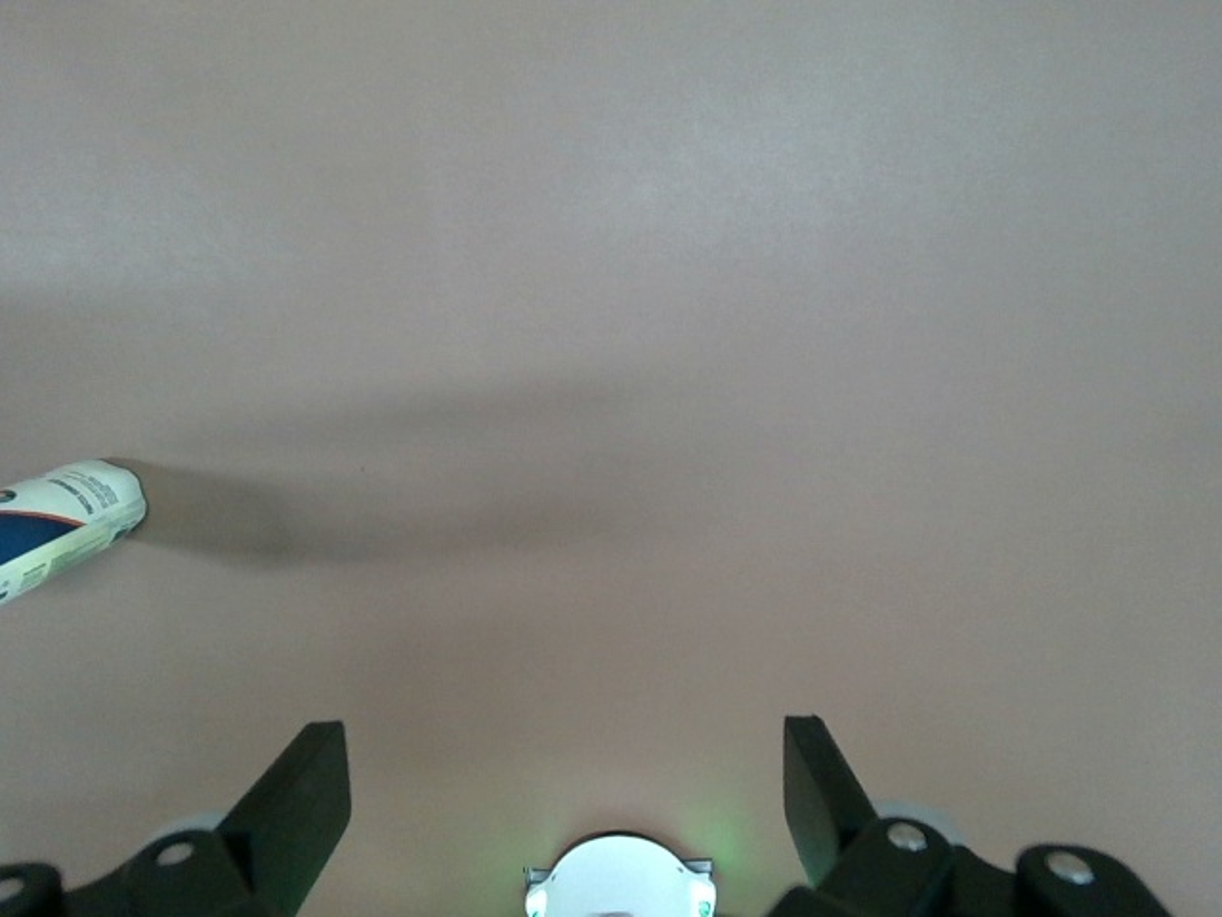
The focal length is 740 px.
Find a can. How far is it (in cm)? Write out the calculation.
Position in the image: (62, 516)
Opposite edges: (35, 478), (79, 560)
Size in the image = √((79 - 35)² + (560 - 478)²) = 93 px
True size ≈ 7.0 cm
Depth = focal length · true size / size in the image = 740 · 7.0 / 93 = 55.7 cm
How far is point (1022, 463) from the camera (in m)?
0.619
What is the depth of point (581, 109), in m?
0.554
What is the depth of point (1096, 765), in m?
0.692
